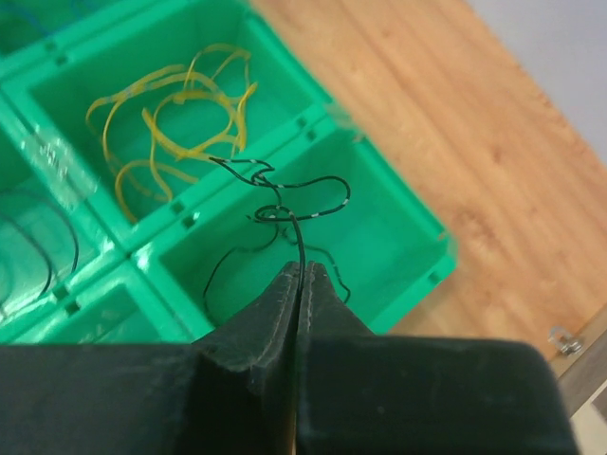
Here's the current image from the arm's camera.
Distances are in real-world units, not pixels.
How far are point (589, 386) and point (510, 302) from each other? Answer: 77 mm.
How far away from the viewer does point (222, 237) sit? Answer: 269 mm.
between point (265, 199) and point (568, 37) which is further from camera Answer: Point (568, 37).
Tell me the distance from the viewpoint to point (42, 259). Answer: 278 mm.
What distance separates point (589, 386) from the camera? Answer: 289 mm.
